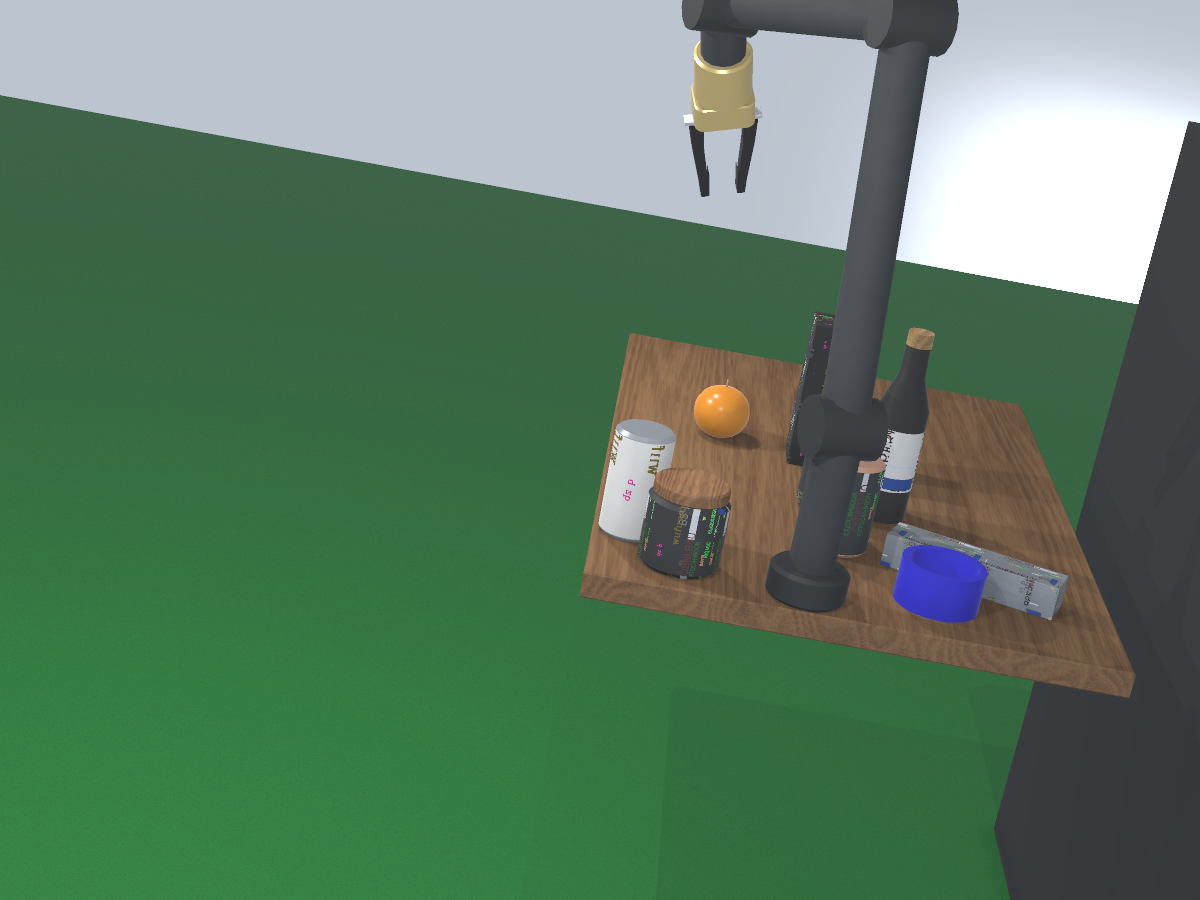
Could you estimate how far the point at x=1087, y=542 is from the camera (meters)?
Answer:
2.9 m.
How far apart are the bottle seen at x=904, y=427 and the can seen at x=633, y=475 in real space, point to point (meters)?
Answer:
0.4 m.
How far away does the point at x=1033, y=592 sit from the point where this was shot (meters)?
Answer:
2.1 m.
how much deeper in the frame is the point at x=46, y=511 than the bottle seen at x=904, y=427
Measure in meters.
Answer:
1.4 m.
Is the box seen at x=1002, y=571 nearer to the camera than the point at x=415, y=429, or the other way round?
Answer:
The box seen at x=1002, y=571.
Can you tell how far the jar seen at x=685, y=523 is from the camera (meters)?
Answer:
2.0 m.
